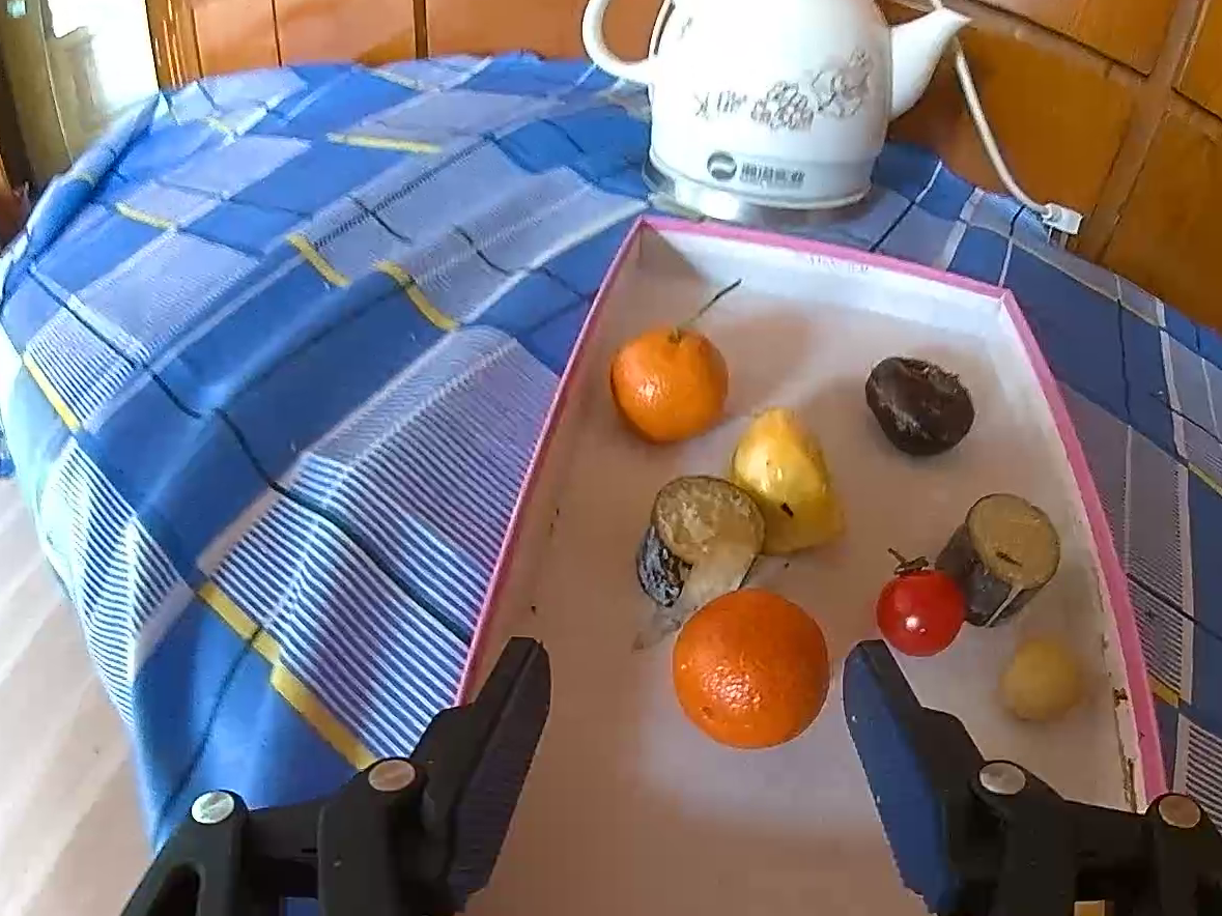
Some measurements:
From this photo, how wide is the orange at column 748, row 660, in m? Leave out the unit.
0.036
In terms of distance to the camera, which is greater: the dark fruit at column 920, row 403 or the orange at column 748, row 660?
dark fruit
Checking: how far is the dark fruit at column 920, row 403 from the white tray at column 679, row 890, in m? Leave out the unit.
0.181
